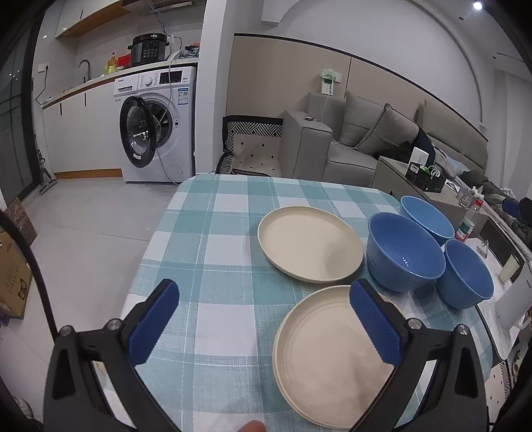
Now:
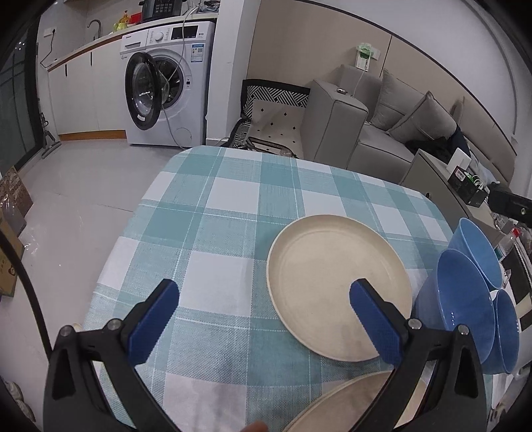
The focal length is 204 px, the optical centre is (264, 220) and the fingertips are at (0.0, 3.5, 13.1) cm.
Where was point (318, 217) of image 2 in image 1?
[288, 209]
